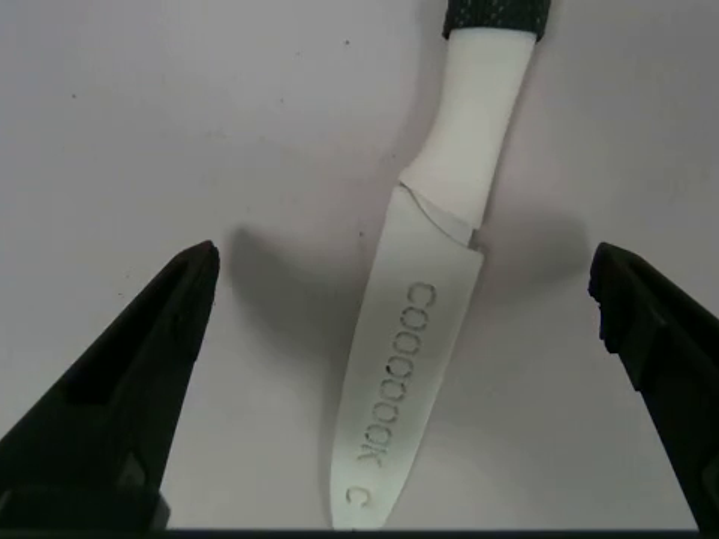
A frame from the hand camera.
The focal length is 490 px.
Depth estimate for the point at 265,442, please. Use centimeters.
about 14.2 centimeters
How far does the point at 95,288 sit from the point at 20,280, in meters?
about 0.021 meters
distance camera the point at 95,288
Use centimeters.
about 13.7 centimeters
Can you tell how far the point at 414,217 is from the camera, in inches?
about 4.9 inches
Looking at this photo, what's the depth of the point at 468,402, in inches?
about 5.5 inches
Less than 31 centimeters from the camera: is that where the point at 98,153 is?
yes
